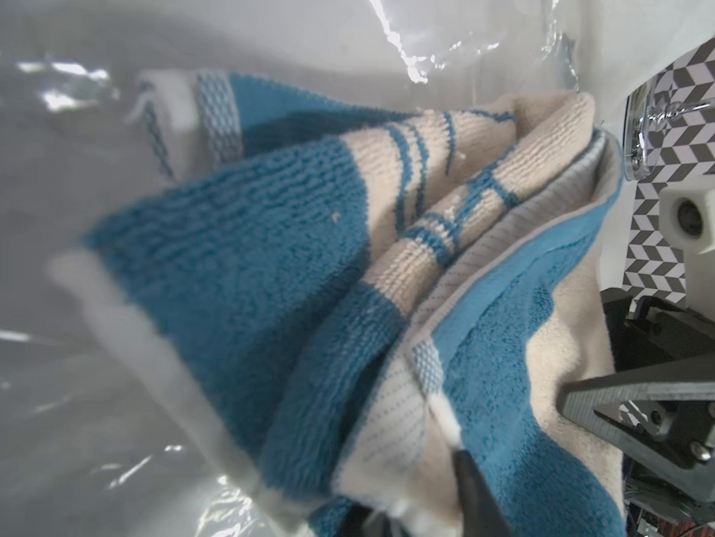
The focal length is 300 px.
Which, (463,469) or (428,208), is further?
(428,208)

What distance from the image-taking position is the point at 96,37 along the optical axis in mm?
67

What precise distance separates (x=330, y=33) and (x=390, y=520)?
0.400ft

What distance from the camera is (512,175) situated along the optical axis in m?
0.097

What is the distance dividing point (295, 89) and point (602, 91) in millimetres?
266

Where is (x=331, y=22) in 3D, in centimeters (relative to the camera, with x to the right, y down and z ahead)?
(-0.7, -6.7, 9.2)

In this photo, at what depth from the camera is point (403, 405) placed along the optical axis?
0.077 m

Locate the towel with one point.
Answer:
(279, 255)

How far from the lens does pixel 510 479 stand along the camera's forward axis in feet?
0.338

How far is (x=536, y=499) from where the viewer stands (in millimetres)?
104

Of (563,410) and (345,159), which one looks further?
(563,410)

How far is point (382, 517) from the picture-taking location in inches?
2.59

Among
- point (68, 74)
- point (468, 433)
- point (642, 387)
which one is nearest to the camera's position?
point (68, 74)

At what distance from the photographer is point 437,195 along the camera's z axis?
0.320 feet

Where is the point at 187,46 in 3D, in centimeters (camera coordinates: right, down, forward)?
(-3.7, -4.6, 7.4)

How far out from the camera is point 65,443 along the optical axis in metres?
0.077

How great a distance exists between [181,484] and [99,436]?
0.094 feet
